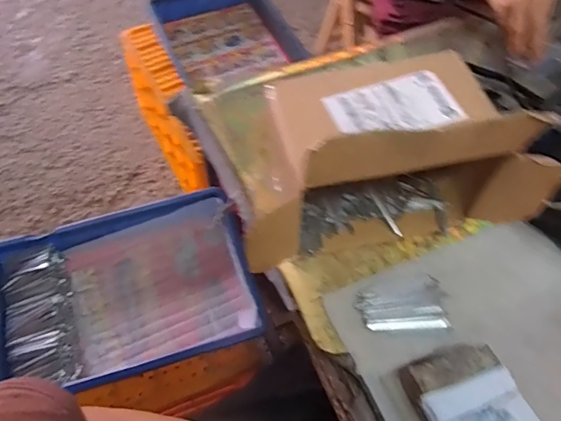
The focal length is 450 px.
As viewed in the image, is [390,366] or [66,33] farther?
[66,33]

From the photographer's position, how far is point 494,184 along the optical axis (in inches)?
20.38

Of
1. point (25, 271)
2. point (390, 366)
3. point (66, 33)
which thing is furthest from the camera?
point (66, 33)

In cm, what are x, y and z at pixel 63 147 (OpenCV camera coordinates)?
(-61.2, -17.7, 125.5)

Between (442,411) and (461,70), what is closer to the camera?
(442,411)

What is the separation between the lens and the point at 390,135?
1.304 ft

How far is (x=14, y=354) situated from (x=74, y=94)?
0.934 m

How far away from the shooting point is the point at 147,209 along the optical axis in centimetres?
83.6

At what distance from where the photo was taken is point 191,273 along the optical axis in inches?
31.63

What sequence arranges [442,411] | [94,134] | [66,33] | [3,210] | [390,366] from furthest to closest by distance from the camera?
[66,33] > [94,134] > [3,210] > [390,366] > [442,411]

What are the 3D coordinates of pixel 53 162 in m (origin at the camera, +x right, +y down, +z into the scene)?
(-0.628, -0.130, 1.223)

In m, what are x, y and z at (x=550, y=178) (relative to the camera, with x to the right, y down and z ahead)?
(0.276, -0.032, 0.488)

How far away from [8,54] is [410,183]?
139.6 cm

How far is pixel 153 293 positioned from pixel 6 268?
0.809 ft

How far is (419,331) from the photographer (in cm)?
51.0

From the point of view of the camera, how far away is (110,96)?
138.4cm

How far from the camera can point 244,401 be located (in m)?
0.534

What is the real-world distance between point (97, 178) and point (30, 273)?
522 mm

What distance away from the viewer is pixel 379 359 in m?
0.487

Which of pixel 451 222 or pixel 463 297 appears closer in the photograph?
pixel 463 297

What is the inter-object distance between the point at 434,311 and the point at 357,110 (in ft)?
0.788

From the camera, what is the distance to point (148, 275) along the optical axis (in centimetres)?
79.7

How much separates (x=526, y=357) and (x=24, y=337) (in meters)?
0.690
